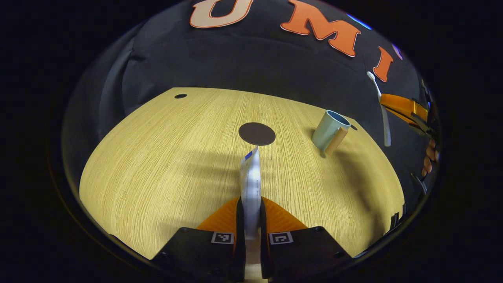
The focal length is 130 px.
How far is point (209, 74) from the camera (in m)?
0.451
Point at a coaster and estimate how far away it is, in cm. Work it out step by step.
Pixel: (257, 134)
Endpoints: (238, 129), (275, 138)
Size in the image = √((275 - 238)² + (138 - 129)²) = 38 px
Physical size ≈ 9.5 cm
Depth = focal length × physical size / size in the image = 130 × 9.5 / 38 = 32.5 cm
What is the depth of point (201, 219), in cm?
13.6
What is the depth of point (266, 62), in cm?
40.6
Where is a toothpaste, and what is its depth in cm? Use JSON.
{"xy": [250, 176], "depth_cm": 13.4}
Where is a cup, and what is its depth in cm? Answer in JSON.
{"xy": [329, 127], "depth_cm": 25.7}
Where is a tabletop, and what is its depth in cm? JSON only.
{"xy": [156, 157], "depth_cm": 19.9}
